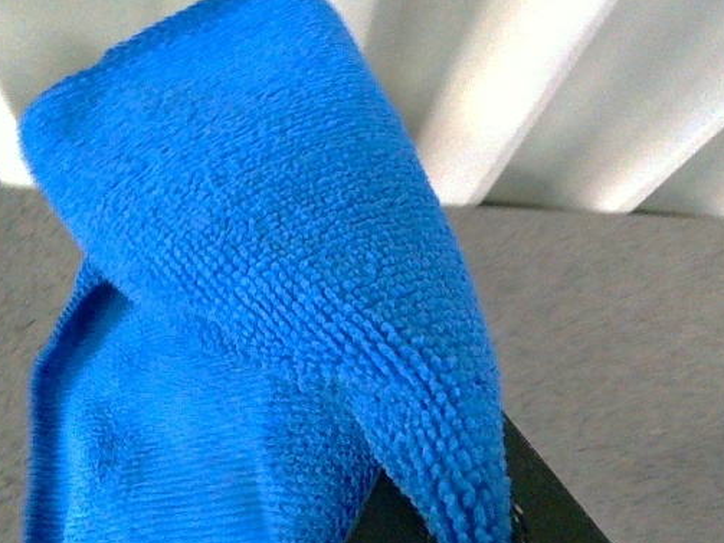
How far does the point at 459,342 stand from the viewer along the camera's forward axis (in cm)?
7.2

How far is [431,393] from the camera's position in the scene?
6.9 cm

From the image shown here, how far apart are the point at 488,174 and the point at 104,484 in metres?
0.353

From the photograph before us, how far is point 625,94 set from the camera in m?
0.406

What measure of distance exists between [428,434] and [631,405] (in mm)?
396

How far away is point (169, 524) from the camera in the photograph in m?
0.124

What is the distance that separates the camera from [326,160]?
9.6cm

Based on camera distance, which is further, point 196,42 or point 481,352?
point 196,42

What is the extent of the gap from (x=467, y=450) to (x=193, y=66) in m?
0.102

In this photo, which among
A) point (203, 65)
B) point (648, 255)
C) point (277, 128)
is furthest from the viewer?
point (648, 255)

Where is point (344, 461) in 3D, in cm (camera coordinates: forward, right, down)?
(8.7, -0.3, 2.9)

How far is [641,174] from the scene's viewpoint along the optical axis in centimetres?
44.0

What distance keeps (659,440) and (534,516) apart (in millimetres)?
394

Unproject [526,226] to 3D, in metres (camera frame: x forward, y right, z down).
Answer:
(0.478, 0.138, -0.037)

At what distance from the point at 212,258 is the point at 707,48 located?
1.287 feet

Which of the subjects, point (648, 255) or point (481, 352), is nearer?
point (481, 352)

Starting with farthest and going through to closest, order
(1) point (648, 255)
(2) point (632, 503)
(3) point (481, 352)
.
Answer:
(1) point (648, 255), (2) point (632, 503), (3) point (481, 352)

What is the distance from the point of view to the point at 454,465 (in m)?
0.066

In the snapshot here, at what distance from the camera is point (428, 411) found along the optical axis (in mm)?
68

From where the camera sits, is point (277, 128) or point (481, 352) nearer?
point (481, 352)

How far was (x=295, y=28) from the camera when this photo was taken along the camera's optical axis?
132 millimetres

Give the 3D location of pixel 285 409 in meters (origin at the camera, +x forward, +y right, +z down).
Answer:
(0.103, -0.014, 0.025)
